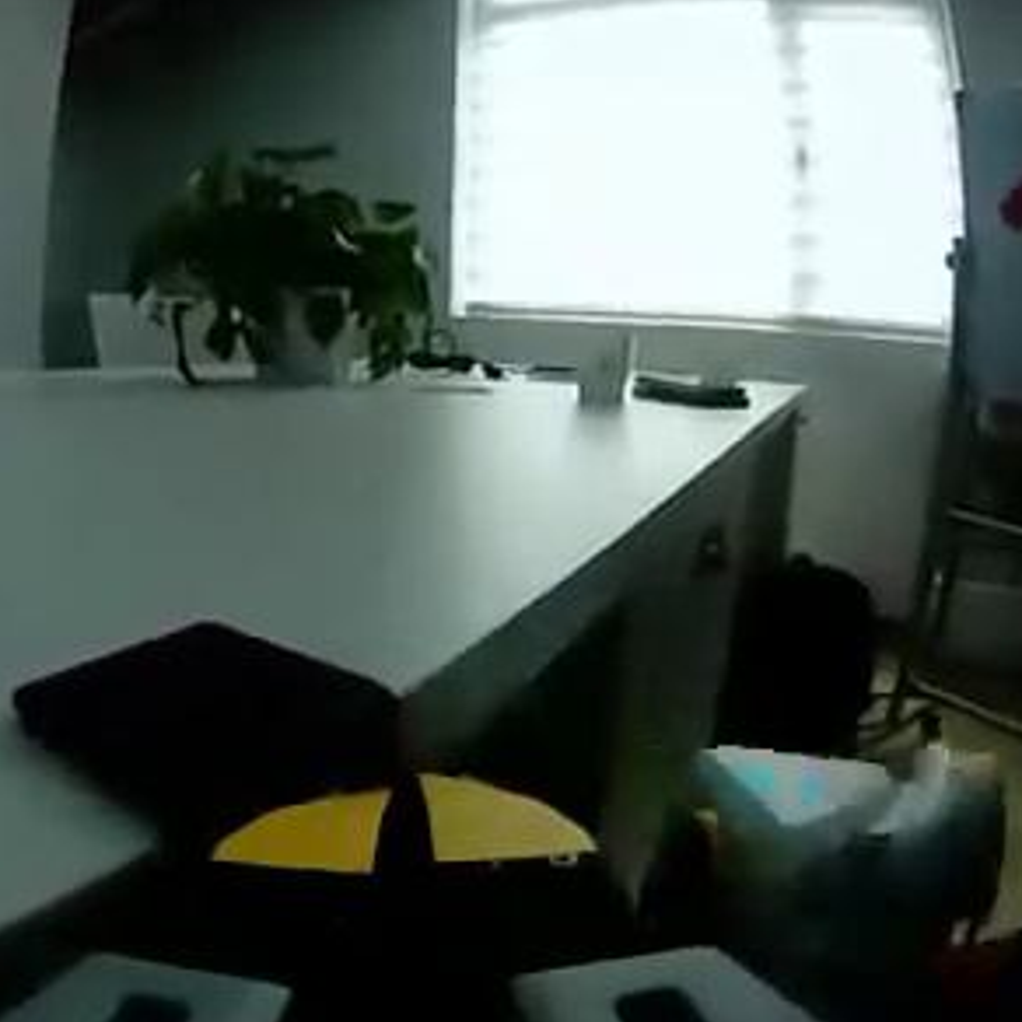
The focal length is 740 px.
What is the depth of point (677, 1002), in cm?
4.9
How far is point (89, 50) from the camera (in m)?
4.03
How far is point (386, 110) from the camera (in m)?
2.90
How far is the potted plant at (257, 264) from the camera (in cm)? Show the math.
Actual size ≈ 40.3 cm
Edge pixels: (131, 264), (425, 264)
Size in the image = 425 - 131 = 294 px
Depth = focal length * actual size / size in the image = 740 * 40.3 / 294 = 101.4 cm
